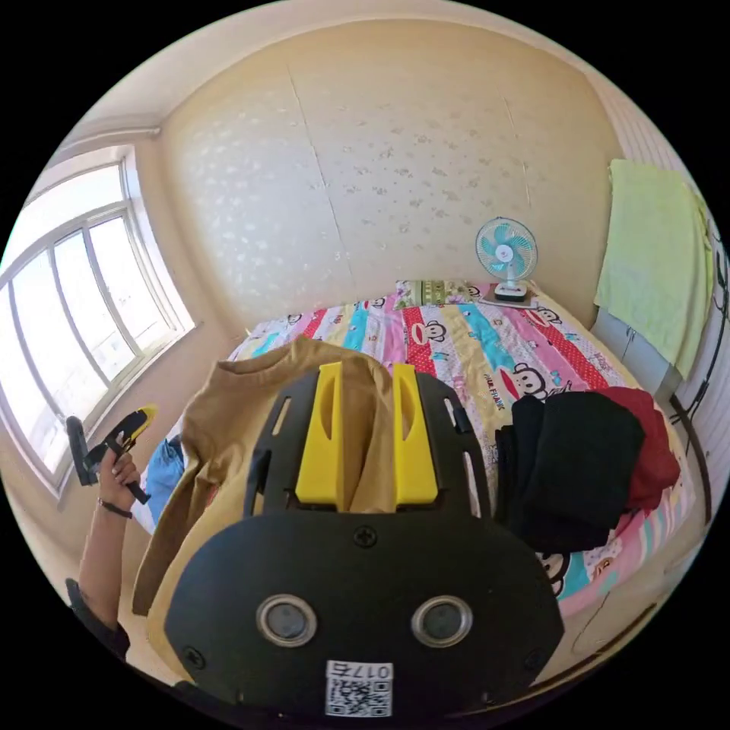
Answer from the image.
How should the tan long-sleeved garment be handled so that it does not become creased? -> Support it with both grippers, lay it flat, and smooth the sleeves before folding it.
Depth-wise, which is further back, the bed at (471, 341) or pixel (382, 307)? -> Pixel (382, 307).
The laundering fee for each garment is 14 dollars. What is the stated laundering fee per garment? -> 14 dollars
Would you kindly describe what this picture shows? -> A fisheye view shows a black and yellow gripper in front of a tan garment, in a room containing a bed with colourful monkey-print bedding, dark and red clothing, a fan, and a bright window.
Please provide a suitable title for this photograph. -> Sorting Clothes in a Bedroom
